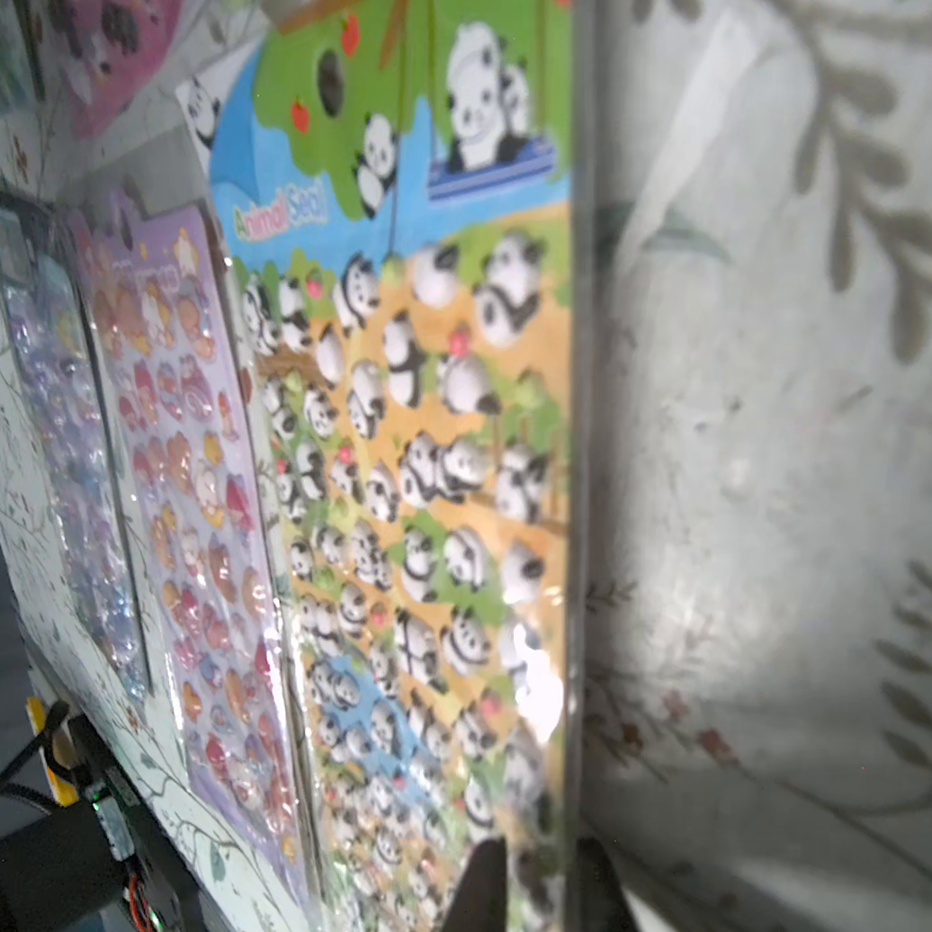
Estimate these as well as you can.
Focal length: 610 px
How far across, left or right, is the panda sheet near column 394, row 129 from the jaws in cm? Format: JSON Positive means right. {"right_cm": -2.2}
What's the distance to the panda sheet near column 394, row 129 from the camera position in cm? Format: JSON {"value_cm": 8.4}
Am I supposed to move up or down in my camera frame to point at the panda sheet near column 394, row 129? Format: JSON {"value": "up"}
